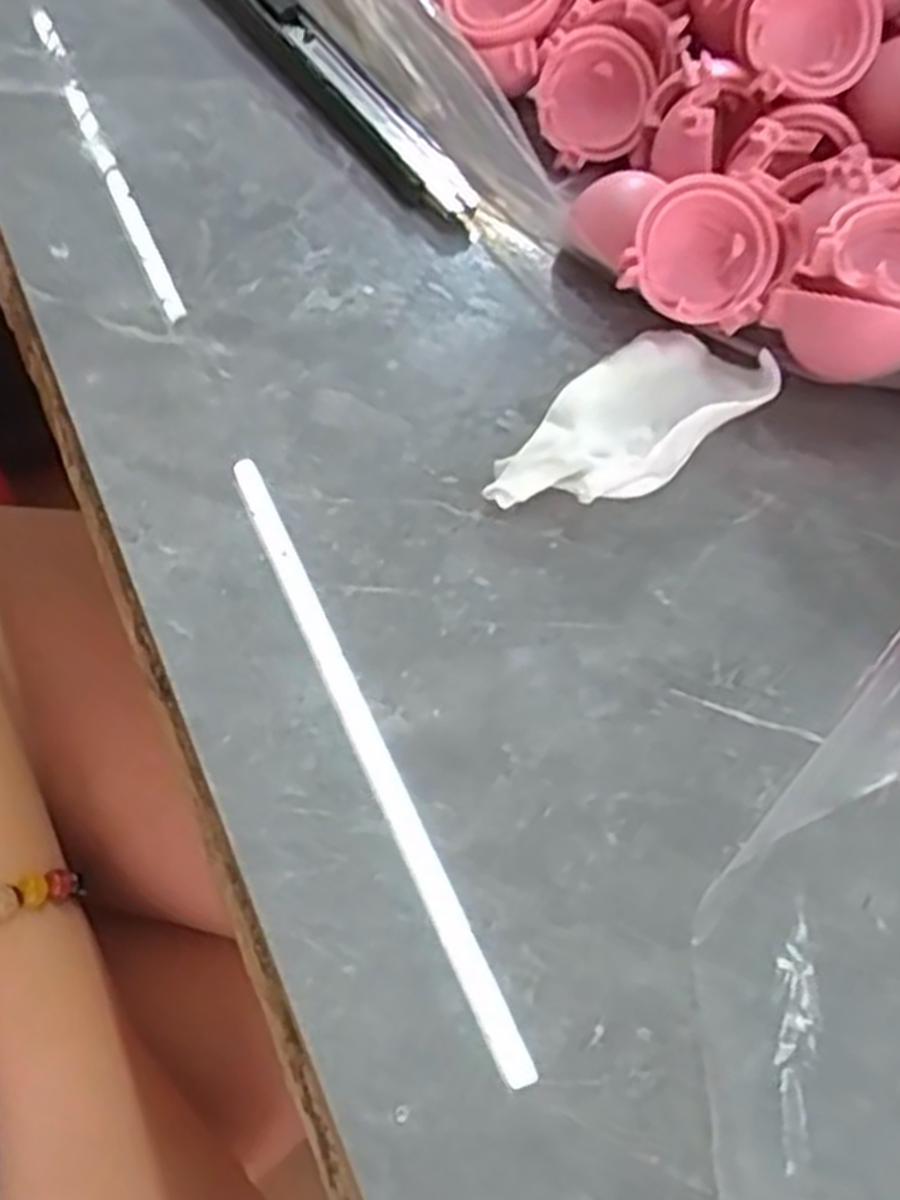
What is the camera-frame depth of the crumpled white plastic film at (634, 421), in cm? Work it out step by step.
Edges: (484, 496), (780, 369)
True size across the line of sight ≈ 6.7 cm
Size in pixels = √((780 − 484)² + (496 − 369)²) = 322 px
Focal length ≈ 1020 px
Distance from the camera = focal length × true size / size in pixels = 1020 × 6.7 / 322 = 21.2 cm
